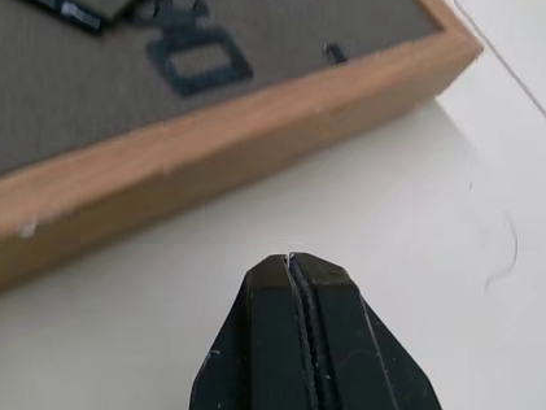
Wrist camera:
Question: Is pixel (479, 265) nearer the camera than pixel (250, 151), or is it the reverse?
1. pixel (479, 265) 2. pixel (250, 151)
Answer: 2

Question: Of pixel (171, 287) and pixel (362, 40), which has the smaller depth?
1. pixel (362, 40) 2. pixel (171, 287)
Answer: 2

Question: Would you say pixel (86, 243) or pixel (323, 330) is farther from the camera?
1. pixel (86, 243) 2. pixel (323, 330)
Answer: 1

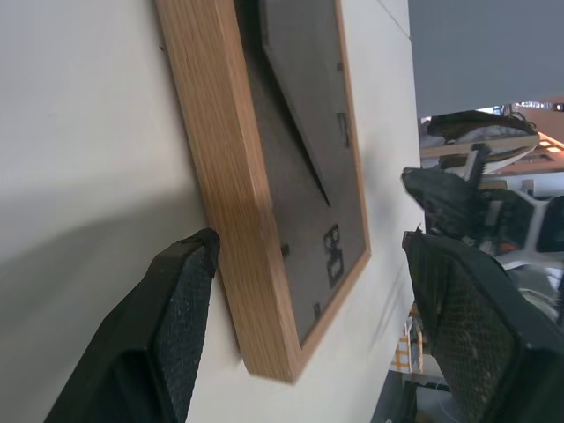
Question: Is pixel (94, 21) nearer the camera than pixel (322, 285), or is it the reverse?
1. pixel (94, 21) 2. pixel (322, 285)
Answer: 1

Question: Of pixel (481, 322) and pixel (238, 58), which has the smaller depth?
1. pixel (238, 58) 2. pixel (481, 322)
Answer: 2

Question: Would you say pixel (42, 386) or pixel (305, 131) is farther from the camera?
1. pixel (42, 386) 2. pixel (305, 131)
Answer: 2

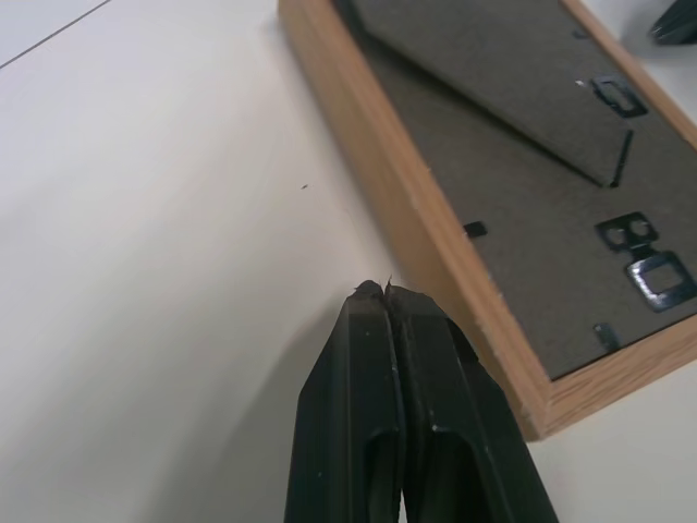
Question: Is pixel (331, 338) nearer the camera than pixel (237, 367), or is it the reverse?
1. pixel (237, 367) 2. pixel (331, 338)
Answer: 2

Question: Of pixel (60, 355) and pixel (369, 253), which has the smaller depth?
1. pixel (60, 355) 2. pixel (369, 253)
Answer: 1

